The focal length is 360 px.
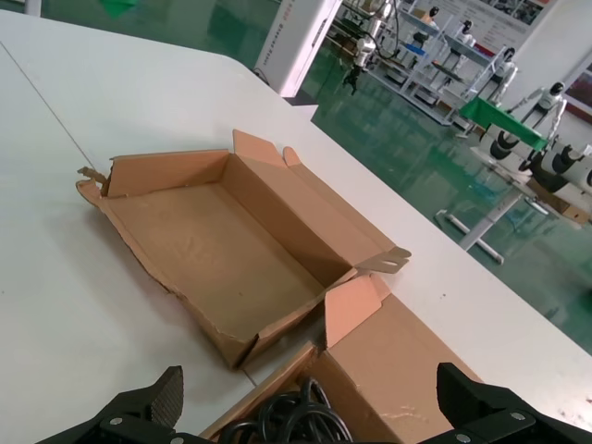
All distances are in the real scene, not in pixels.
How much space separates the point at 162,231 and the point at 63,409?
0.194 meters

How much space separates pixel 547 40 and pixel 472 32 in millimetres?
741

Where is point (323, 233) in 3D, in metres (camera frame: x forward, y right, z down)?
(0.461, 0.033, 0.012)

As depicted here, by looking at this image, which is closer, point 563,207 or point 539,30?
point 563,207

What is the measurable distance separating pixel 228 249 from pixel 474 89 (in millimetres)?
4277

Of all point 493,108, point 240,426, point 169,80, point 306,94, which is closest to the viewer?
point 240,426

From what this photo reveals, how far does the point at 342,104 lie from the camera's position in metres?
3.619

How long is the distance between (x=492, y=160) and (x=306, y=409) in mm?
1539

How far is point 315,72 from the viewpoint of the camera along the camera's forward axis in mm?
3995

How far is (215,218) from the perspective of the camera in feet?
1.496

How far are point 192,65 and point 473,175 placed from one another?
10.873ft

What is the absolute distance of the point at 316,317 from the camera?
40.0 centimetres

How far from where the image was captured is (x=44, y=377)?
0.830ft

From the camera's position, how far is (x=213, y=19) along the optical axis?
3635 millimetres

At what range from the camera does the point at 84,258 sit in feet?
1.106

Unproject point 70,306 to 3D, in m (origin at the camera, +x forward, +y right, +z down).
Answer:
(0.298, -0.188, 0.069)

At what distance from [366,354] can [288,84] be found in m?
1.978

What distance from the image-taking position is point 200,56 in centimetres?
87.8

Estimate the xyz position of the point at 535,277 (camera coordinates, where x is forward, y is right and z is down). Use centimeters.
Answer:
(237.3, 157.2, 35.8)

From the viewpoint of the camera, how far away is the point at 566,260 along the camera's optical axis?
114.64 inches

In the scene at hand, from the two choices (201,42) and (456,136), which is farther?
(456,136)

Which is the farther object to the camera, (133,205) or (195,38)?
(195,38)

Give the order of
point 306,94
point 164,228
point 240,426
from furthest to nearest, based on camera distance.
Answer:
point 306,94
point 164,228
point 240,426
